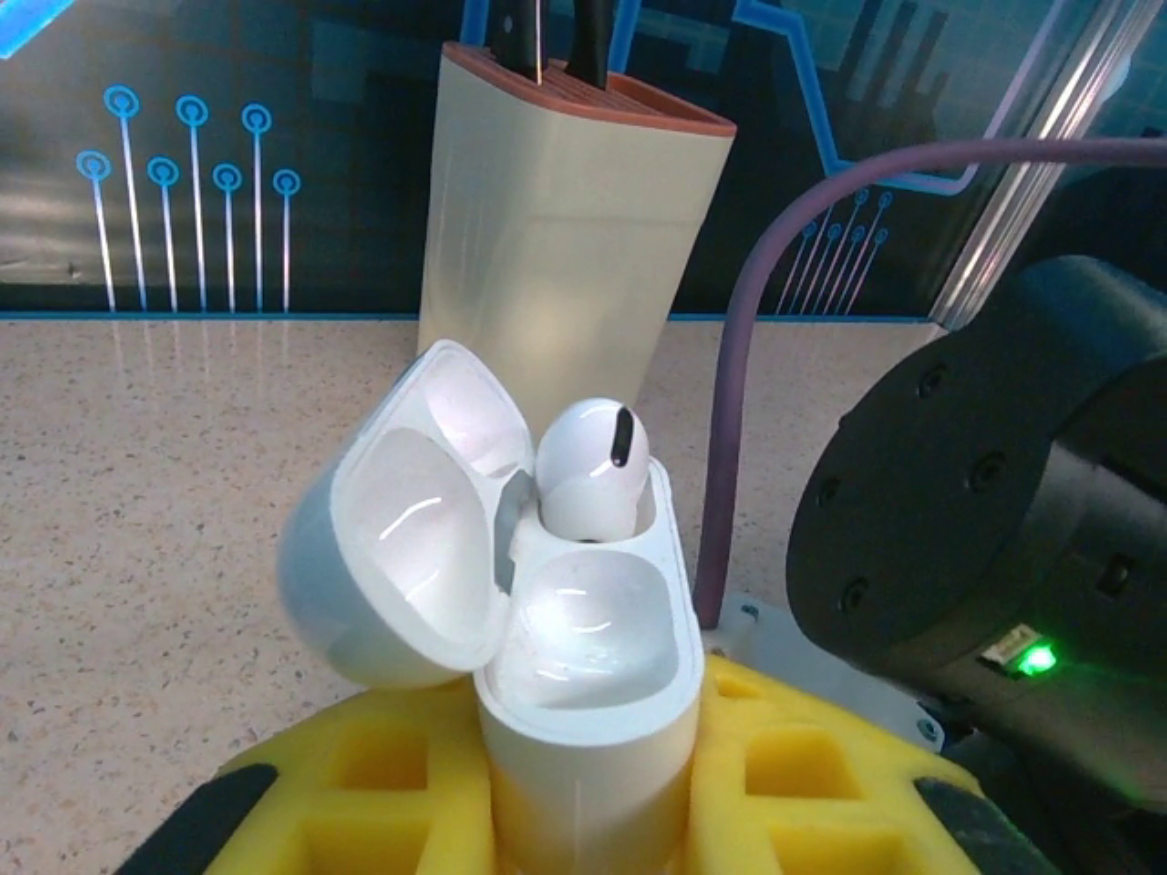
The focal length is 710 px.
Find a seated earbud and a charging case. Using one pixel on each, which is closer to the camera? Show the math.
Seated earbud: pixel (593, 451), depth ≈ 8.9 cm
Charging case: pixel (423, 575), depth ≈ 6.3 cm
Comparison: 6.3 < 8.9
Closer to the camera: charging case
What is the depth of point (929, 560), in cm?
9.9
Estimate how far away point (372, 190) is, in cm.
51.4
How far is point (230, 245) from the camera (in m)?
0.49
